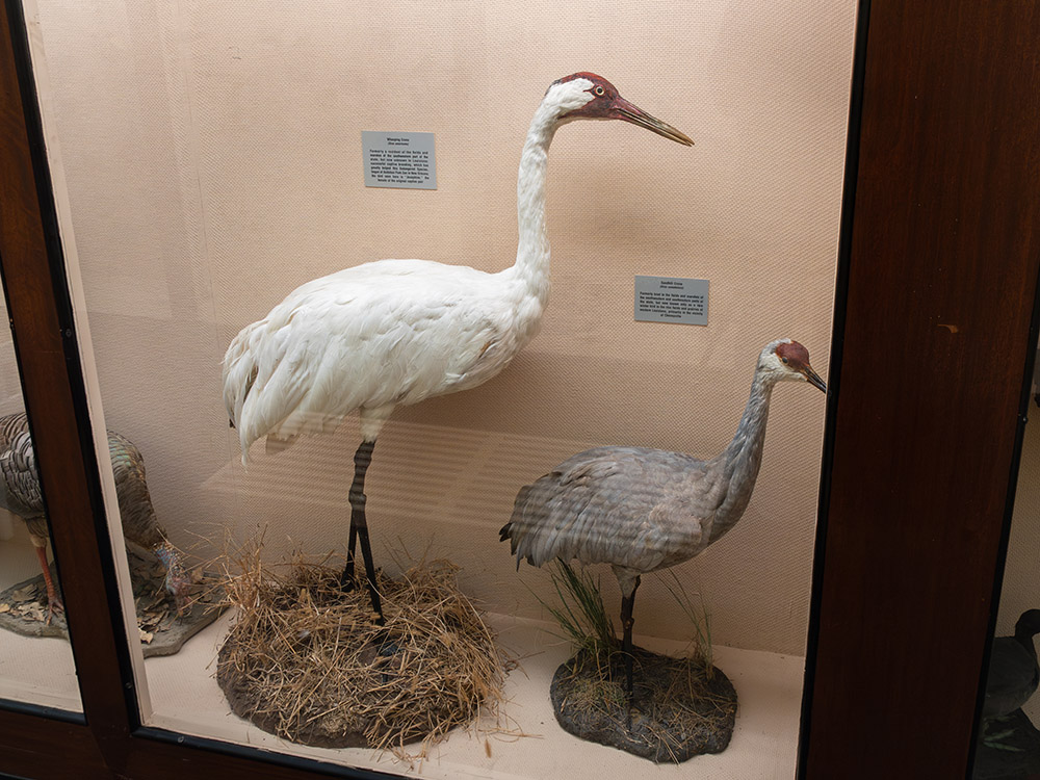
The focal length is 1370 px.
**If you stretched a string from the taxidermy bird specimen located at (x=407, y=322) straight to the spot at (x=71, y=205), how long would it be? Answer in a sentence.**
Measured point to point, the taxidermy bird specimen located at (x=407, y=322) and the spot at (x=71, y=205) are 0.81 m apart.

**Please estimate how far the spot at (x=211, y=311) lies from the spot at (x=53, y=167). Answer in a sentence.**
The segment joining the spot at (x=211, y=311) and the spot at (x=53, y=167) has a length of 0.52 m.

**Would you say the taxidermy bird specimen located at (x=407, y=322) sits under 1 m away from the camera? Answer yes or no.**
no

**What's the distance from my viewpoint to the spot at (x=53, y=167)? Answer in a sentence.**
Looking through the camera, the spot at (x=53, y=167) is about 3.04 m away.

